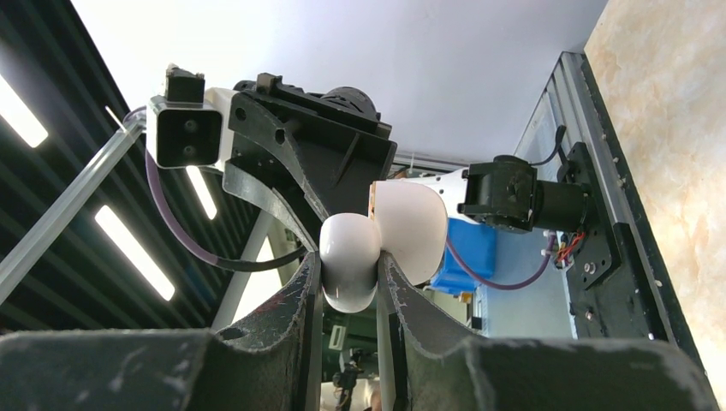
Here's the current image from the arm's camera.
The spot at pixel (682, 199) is 0 mm above the table.
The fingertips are 261 mm off the table.
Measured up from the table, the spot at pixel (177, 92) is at 391 mm.
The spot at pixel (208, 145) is 378 mm above the table.
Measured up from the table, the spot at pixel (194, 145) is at 385 mm.
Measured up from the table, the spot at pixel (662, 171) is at 0 mm.
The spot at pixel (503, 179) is 122 mm above the table.
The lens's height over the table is 250 mm.
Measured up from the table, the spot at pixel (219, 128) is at 372 mm.
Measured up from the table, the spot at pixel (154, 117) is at 400 mm.
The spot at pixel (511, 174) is 113 mm above the table.
